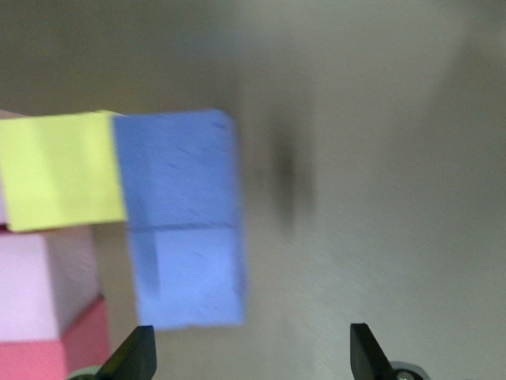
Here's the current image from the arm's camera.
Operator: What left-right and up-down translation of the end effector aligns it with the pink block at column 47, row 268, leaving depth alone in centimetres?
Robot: 11.6 cm left and 2.3 cm up in the gripper's own frame.
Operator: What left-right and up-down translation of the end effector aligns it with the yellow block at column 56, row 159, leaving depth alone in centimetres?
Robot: 10.3 cm left and 8.3 cm up in the gripper's own frame.
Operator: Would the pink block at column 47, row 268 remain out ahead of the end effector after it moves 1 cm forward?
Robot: Yes.
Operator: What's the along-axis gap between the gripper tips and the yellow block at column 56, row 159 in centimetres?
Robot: Close to 1.9 cm.
